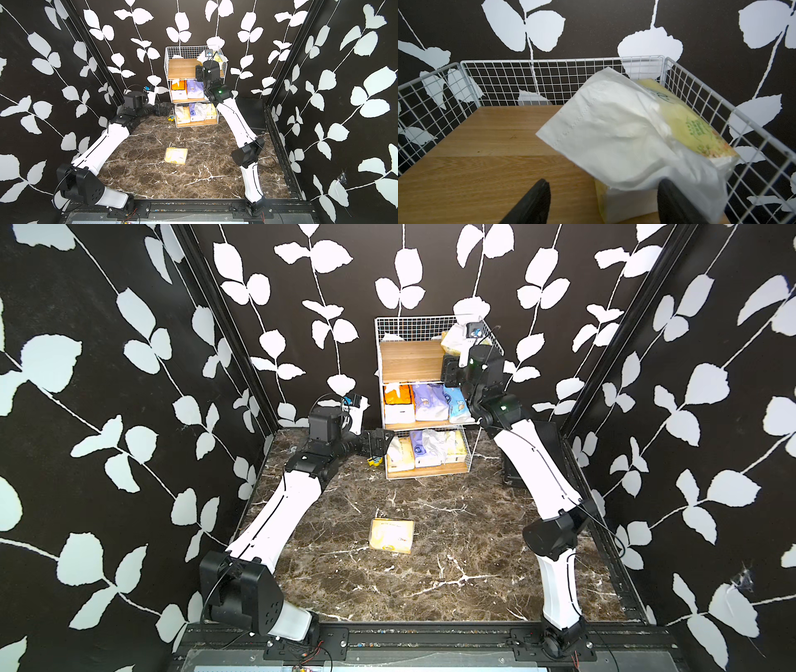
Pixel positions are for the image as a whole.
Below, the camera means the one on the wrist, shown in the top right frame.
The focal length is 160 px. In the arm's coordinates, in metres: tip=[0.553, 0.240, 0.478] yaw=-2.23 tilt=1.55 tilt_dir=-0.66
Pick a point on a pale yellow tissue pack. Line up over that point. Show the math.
Pale yellow tissue pack: pixel (683, 121)
Where the gripper would land: (604, 221)
Gap right in the image ~ 0.061 m
Gap up in the image ~ 0.036 m
Image right, in the arm's axes = (cos(yaw), sin(yaw)) = (cos(-2.23), sin(-2.23)) = (-0.612, -0.790)
Image up, in the arm's axes = (-sin(yaw), cos(yaw)) = (0.790, -0.612)
Move = gap right * image right + gap up * image up = 0.061 * (-0.612, -0.790) + 0.036 * (0.790, -0.612) = (-0.009, -0.070) m
Target = tip + move = (0.553, 0.240) + (-0.009, -0.070) = (0.544, 0.170) m
Distance to move = sqrt((-0.009)**2 + (-0.070)**2) = 0.071 m
Already lined up (within 0.02 m)? 0.071 >= 0.02, so no
